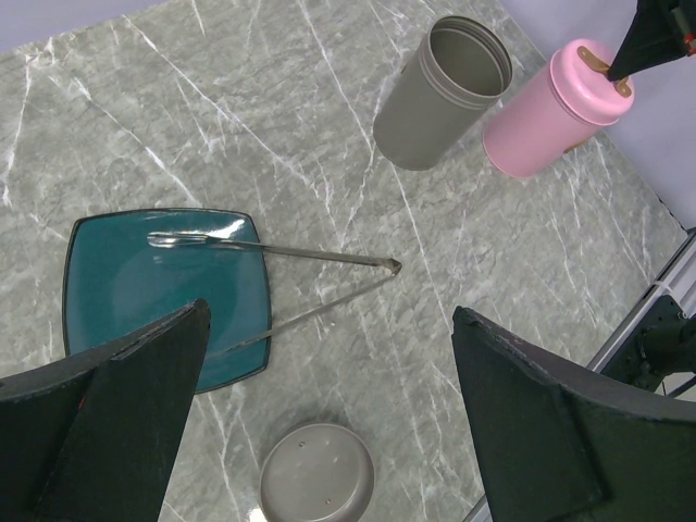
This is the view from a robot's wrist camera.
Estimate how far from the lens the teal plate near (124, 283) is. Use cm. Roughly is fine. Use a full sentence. From where the picture was taken, the teal plate near (124, 283) is about 41 centimetres away.
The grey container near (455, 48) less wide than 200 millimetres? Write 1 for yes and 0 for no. 1
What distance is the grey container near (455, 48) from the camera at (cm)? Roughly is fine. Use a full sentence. From where the picture was taken, the grey container near (455, 48) is about 49 centimetres away.
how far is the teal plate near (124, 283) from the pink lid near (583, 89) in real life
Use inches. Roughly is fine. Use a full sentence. The segment joining the pink lid near (583, 89) and the teal plate near (124, 283) has a length of 21 inches.
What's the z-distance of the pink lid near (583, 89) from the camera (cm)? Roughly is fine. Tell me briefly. The depth of the pink lid near (583, 89) is 47 centimetres.
